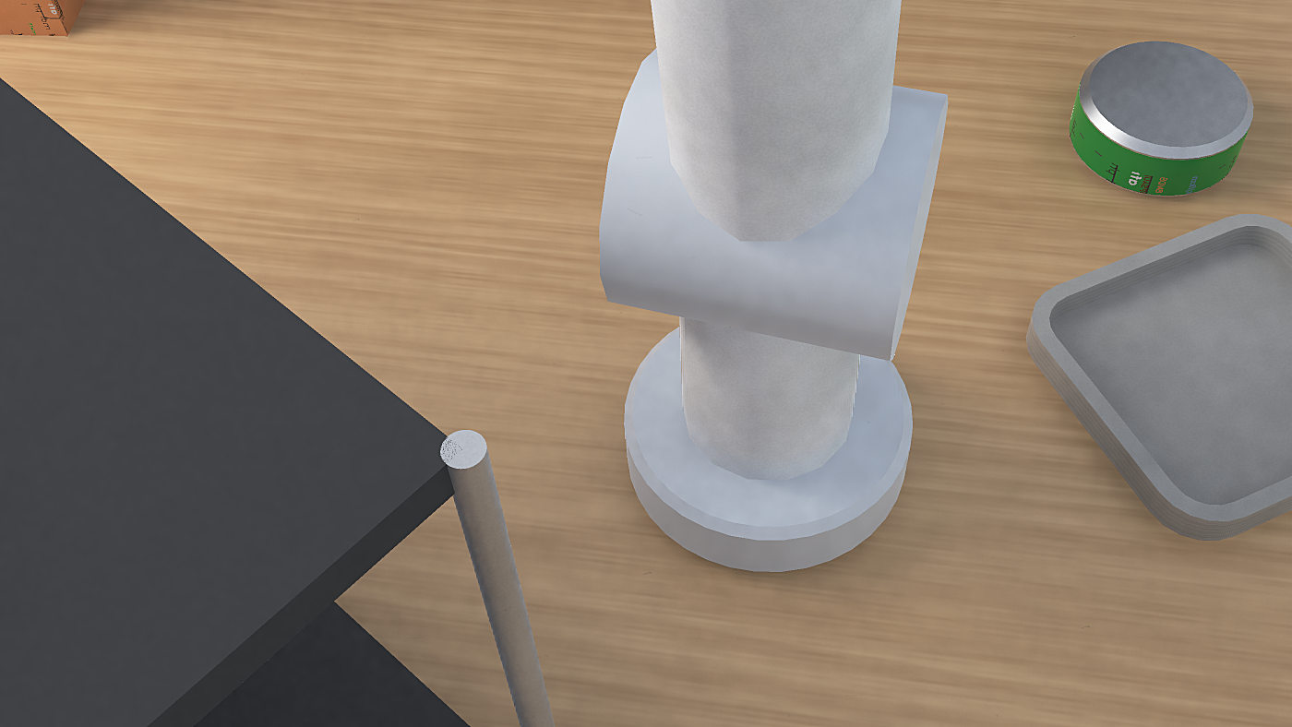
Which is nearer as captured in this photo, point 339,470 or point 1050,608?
point 339,470

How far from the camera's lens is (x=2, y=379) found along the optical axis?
354 mm

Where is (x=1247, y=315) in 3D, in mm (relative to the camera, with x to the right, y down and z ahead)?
(283, -22, 671)

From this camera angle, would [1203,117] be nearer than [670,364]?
No

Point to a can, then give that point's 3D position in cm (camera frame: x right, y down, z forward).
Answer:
(1160,118), at (25.5, -12.1, 70.5)

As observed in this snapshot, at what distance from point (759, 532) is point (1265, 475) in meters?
0.228

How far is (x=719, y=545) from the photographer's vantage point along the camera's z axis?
59.1 centimetres

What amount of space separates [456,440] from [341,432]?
0.028 m

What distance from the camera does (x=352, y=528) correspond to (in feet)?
1.064

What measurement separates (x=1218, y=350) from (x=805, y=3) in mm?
379

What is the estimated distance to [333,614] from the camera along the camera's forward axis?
0.587 m

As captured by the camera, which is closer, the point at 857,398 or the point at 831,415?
the point at 831,415

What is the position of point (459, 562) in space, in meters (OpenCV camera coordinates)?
(-0.081, 0.086, 0.614)

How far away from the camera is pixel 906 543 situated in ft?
2.002

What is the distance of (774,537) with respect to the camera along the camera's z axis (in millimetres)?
579

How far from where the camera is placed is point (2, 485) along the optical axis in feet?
1.101

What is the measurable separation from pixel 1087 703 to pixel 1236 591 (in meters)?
0.084

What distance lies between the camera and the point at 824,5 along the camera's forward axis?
14.55 inches
